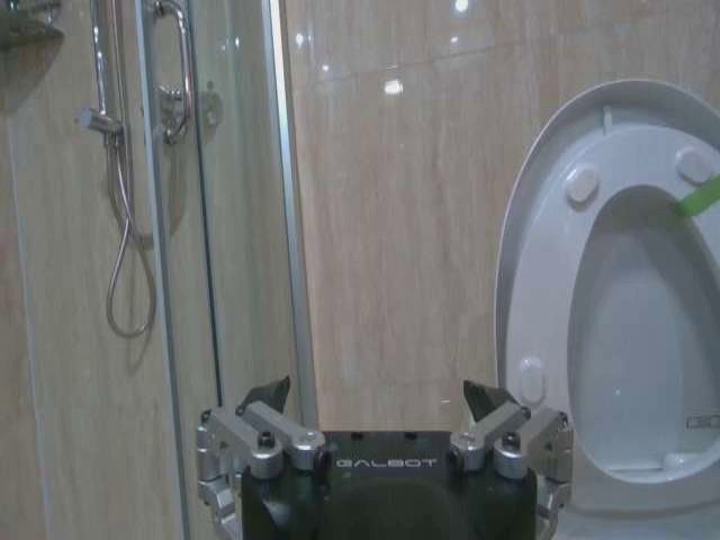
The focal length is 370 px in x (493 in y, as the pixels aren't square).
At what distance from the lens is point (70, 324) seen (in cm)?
105.1

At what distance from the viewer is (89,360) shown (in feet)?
3.42

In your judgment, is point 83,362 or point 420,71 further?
point 83,362

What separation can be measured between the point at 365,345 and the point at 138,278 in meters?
0.65

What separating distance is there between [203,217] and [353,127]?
0.50m

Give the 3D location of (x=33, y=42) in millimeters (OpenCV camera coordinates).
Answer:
(-945, -499, 1044)

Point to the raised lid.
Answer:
(529, 280)

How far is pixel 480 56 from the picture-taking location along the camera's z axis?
0.88m

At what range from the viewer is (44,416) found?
1073 millimetres

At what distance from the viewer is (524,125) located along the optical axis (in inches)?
34.24

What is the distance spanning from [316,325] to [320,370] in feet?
0.29

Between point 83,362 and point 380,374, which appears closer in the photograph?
point 380,374

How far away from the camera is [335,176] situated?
95.0 centimetres

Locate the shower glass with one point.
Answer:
(225, 226)

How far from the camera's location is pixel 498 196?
878 millimetres

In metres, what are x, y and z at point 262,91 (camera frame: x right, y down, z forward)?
(-0.241, -0.328, 0.872)

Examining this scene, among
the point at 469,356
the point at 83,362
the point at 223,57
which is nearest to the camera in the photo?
the point at 223,57

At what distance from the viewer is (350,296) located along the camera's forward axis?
93.4 cm

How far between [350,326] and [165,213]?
51.3cm
